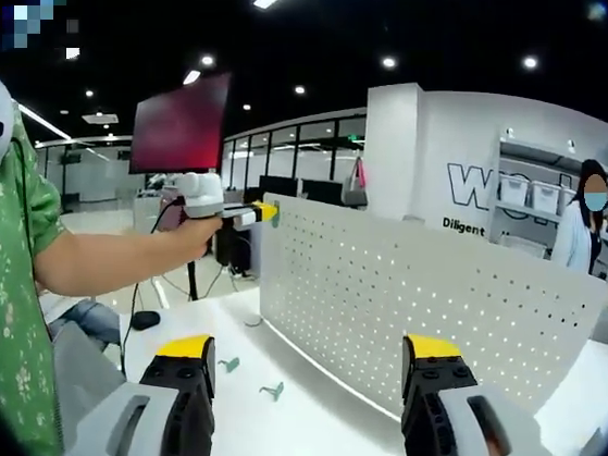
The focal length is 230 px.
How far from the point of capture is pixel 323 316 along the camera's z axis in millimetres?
447

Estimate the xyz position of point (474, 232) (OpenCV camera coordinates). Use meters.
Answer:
(1.875, 0.038, 2.023)

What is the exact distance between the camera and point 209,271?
2737 mm

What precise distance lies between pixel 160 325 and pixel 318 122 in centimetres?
451.5

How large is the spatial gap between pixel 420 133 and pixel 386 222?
8.458 feet

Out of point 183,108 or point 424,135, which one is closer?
point 183,108

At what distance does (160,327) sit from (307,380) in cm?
42.5

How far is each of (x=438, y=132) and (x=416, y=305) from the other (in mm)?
2719

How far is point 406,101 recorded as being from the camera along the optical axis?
2244mm

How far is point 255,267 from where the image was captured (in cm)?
272.7

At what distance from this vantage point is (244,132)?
19.416ft

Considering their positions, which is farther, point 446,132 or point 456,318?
point 446,132

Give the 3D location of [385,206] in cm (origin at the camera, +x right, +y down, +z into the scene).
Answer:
(96.2, -26.0, 259.4)

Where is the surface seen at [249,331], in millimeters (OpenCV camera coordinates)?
(-152, 286, 580)

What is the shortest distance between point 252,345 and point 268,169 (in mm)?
5184

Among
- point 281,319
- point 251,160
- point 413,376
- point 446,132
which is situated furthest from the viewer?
point 251,160

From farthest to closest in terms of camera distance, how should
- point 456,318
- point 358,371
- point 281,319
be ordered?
point 281,319
point 358,371
point 456,318

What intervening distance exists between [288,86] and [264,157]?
2141mm

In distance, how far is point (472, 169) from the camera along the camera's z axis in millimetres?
1986

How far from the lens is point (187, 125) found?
0.681 m

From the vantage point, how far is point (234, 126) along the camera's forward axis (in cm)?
566.2

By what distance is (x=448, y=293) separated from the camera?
10.20 inches

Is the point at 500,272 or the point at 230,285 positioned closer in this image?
the point at 500,272
